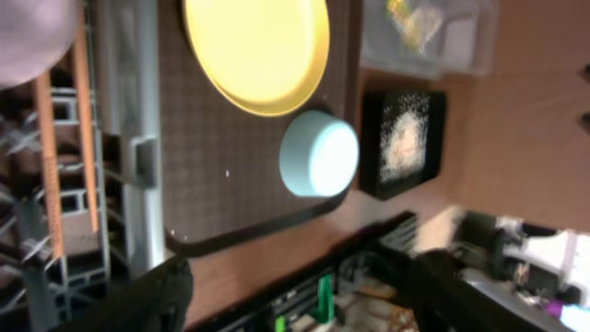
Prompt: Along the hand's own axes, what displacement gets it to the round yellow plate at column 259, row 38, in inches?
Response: Left by 1.6 in / up by 2.2 in / forward by 11.0 in.

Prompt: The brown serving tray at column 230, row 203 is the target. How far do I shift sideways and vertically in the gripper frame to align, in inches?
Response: Left by 2.9 in / down by 4.4 in.

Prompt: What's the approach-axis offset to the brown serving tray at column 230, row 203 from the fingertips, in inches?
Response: 8.3 in.

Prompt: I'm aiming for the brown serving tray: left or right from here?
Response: Left.

